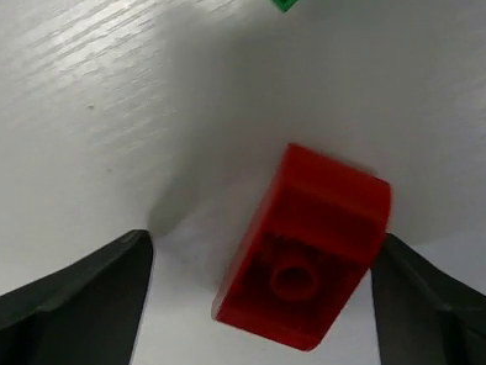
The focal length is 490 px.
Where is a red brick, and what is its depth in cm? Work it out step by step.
Position in the image: (305, 248)
Edges: (268, 338), (347, 164)
Size in pixels = √((347 − 268)² + (338 − 164)²) = 191 px
True size ≈ 5.6 cm
Depth = focal length × true size ÷ size in pixels = 490 × 5.6 ÷ 191 = 14.4 cm
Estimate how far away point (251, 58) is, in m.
0.13
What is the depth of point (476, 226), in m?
0.15
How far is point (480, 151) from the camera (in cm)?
13.6
